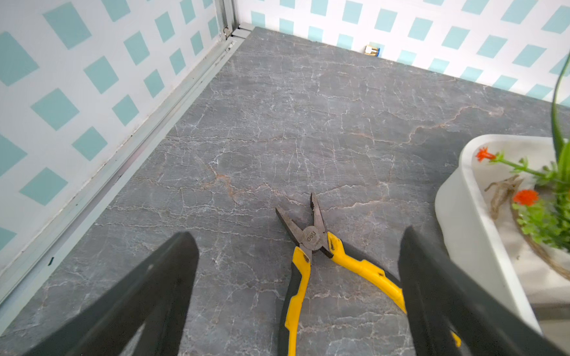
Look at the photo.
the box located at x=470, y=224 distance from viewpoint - 18.6 cm.
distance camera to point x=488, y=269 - 16.7 cm.
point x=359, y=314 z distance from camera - 18.2 cm.
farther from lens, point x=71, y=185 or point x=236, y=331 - Point x=71, y=185.
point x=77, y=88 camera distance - 23.9 cm.
